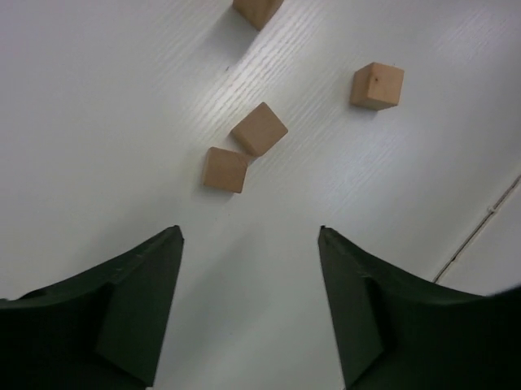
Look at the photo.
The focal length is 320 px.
Planning a pinch grasp on the block at column 377, row 83: how wide is it in mm? Leave out the unit. 39
Planning a pinch grasp on the wooden brick at column 225, row 166: how wide is it in mm? Leave out the unit. 31
Checking: how far is the wooden brick at column 225, row 166 from the block at column 377, row 83 in mm? Leave out the unit. 139
Give the depth of the wooden brick at column 225, row 166 relative to the camera. Use mm. Leave out the unit. 237
In this picture, how far from the camera is the block at column 377, row 83 in mm? Leave out the unit. 254
